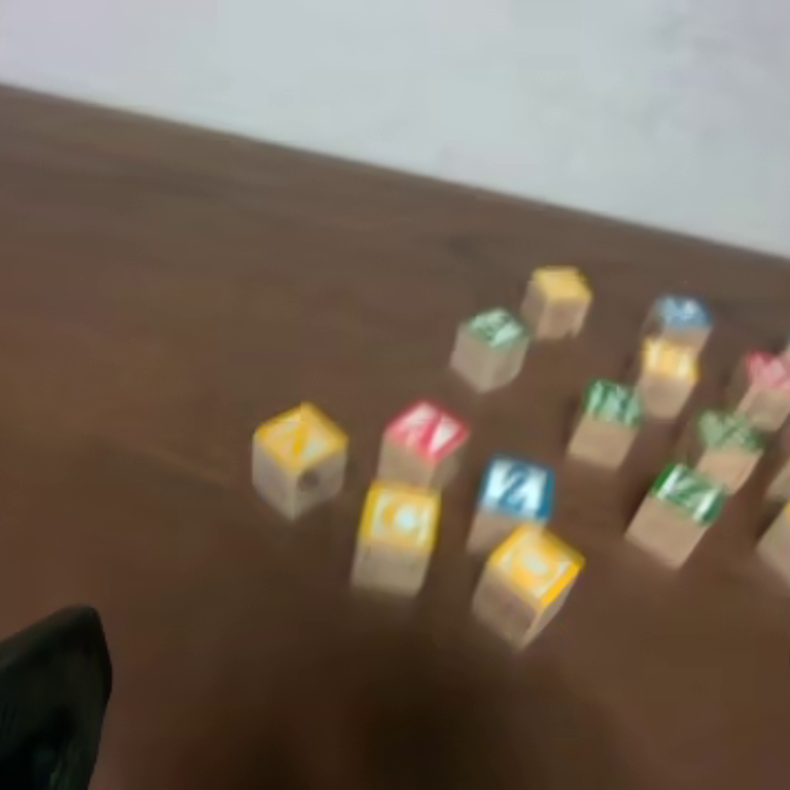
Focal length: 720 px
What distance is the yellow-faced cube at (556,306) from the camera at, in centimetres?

43.3 cm

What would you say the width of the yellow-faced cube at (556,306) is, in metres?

0.036 m

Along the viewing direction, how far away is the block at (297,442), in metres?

0.308 m

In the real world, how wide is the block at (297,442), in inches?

1.8 in

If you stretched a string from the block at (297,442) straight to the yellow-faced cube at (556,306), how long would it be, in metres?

0.196 m

